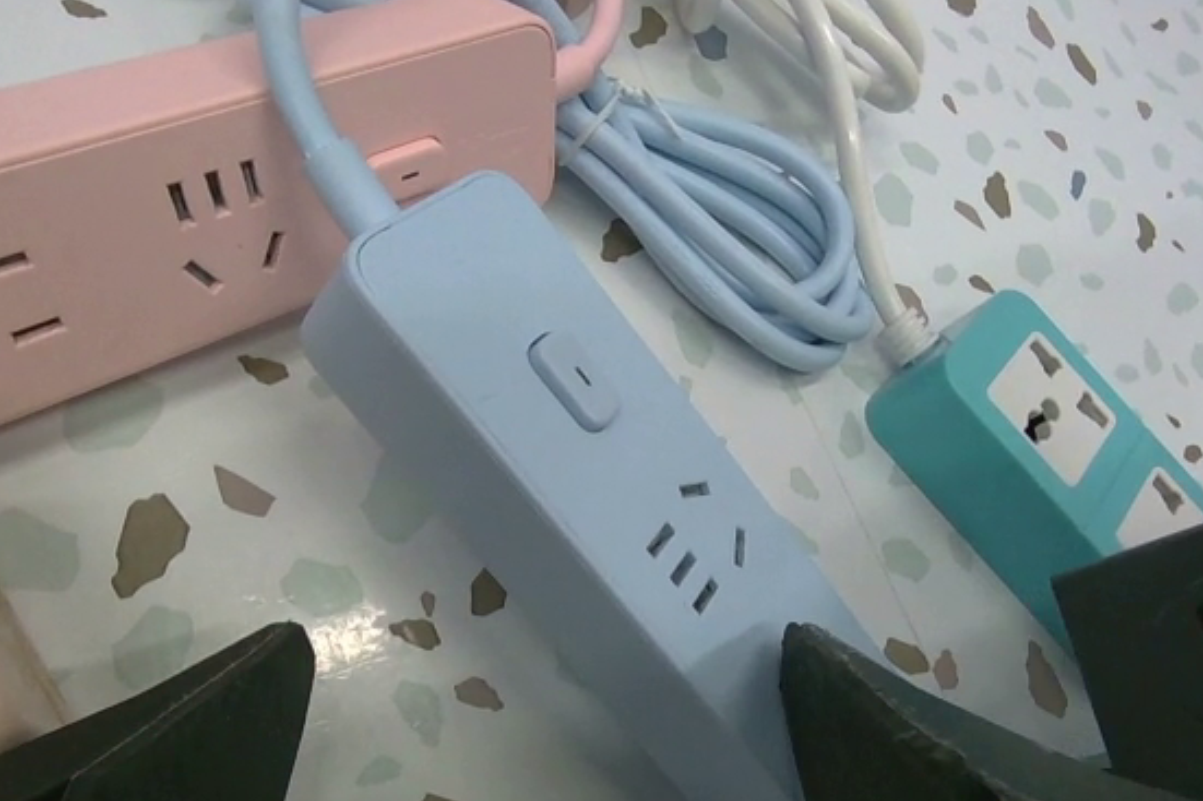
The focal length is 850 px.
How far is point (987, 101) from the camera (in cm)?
31.1
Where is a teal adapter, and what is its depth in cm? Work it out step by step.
Location: (1005, 426)
Edges: (960, 531), (1115, 392)
Span in pixels = sqrt((1115 - 960)**2 + (531 - 392)**2) = 208 px
True span ~ 5.7 cm
Depth = focal length * true span / span in pixels = 850 * 5.7 / 208 = 23.3 cm
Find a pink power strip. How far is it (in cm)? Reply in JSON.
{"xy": [84, 225], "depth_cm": 13.6}
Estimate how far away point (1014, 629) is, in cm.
23.2
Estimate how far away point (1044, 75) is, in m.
0.33
